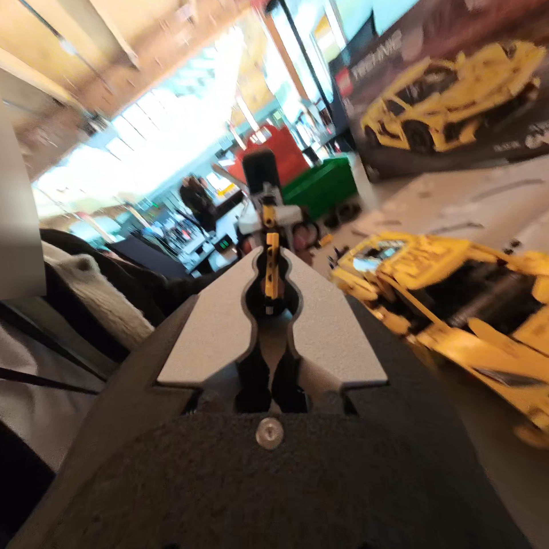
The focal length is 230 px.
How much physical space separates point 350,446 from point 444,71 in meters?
0.54

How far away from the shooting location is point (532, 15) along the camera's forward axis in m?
0.27

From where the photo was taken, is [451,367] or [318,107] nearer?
[451,367]

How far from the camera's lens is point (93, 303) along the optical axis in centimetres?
29.9

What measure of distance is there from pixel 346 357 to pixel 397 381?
14mm

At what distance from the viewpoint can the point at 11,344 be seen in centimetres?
23.4

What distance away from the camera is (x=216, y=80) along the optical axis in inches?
188.68

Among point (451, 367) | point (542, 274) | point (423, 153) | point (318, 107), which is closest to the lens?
point (542, 274)

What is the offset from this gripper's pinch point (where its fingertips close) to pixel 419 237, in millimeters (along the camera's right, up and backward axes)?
(154, 24, -91)

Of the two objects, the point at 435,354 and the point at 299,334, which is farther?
the point at 435,354

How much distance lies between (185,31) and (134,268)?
548.0 cm

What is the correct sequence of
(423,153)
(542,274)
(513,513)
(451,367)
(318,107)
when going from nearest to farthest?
(513,513) < (542,274) < (451,367) < (423,153) < (318,107)

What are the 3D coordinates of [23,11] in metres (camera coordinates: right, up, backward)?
(-2.728, 2.852, -2.499)

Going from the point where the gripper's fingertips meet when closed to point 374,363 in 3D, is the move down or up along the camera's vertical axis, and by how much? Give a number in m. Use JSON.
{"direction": "down", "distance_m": 0.042}

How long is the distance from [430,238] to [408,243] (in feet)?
0.07

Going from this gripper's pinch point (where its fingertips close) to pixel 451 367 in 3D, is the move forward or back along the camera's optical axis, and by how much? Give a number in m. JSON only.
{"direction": "forward", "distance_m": 0.045}

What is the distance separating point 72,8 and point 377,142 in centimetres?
452.7

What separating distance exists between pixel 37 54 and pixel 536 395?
5151mm

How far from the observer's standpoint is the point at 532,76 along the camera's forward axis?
0.29 metres

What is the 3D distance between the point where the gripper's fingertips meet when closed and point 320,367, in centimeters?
9.6

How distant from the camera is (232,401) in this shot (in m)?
0.07

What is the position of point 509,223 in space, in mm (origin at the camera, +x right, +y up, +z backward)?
(260, 56, -254)

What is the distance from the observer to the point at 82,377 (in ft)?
0.89

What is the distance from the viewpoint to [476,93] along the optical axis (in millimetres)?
346

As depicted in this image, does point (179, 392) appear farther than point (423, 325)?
No

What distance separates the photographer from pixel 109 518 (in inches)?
1.53

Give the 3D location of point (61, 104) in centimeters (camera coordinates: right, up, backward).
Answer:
(-346.5, 276.2, -374.9)
